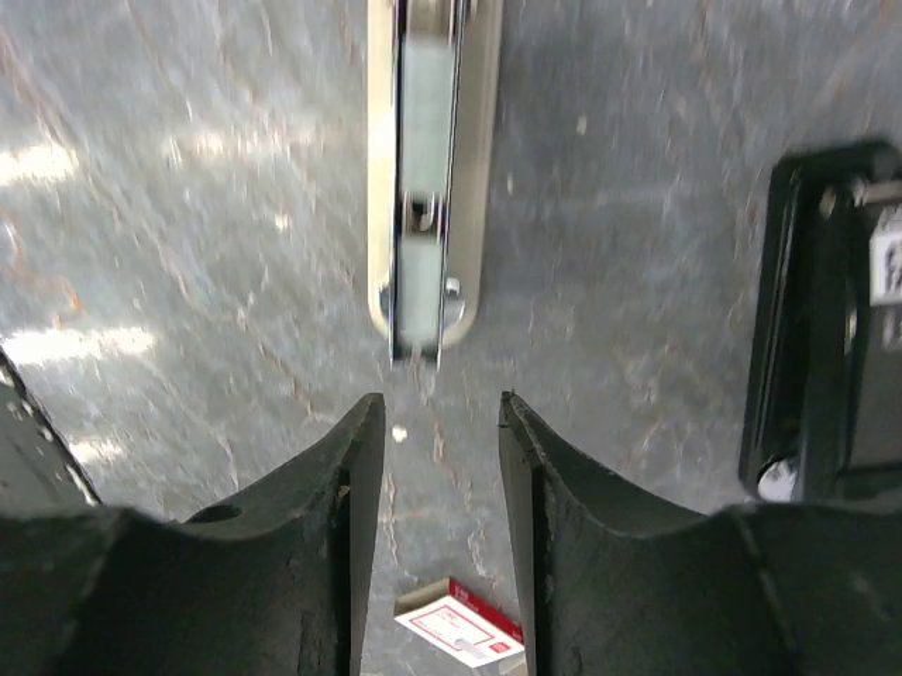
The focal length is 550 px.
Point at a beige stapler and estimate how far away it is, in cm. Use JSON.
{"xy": [433, 48], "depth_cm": 12.1}
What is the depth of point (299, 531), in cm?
6.5
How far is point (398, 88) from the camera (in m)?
0.13
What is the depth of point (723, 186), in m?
0.16
